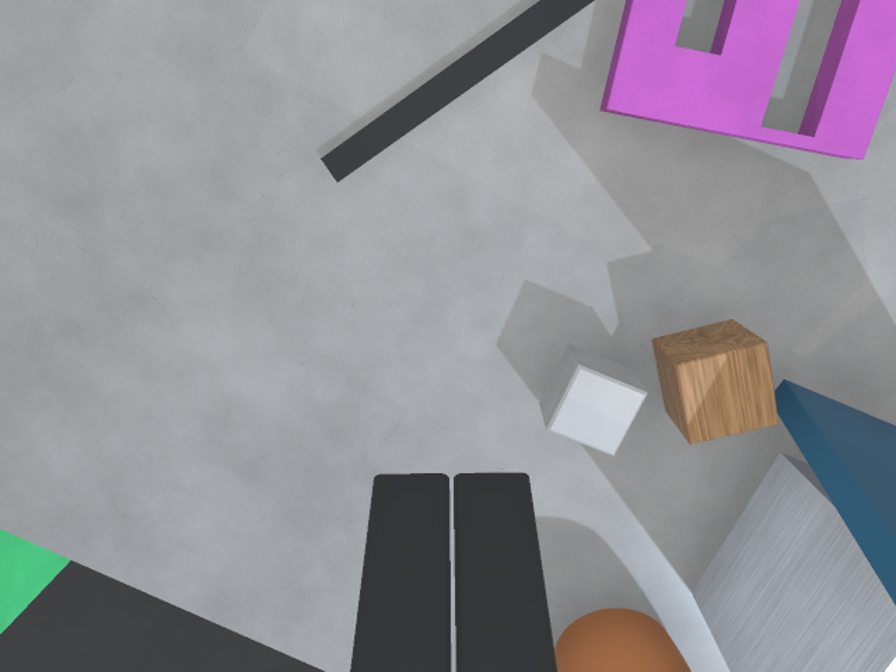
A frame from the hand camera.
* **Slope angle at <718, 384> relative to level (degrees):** 0
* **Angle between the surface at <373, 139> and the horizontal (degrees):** 0
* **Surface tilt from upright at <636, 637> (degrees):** 5
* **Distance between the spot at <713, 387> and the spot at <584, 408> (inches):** 2
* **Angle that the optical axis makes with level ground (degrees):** 73
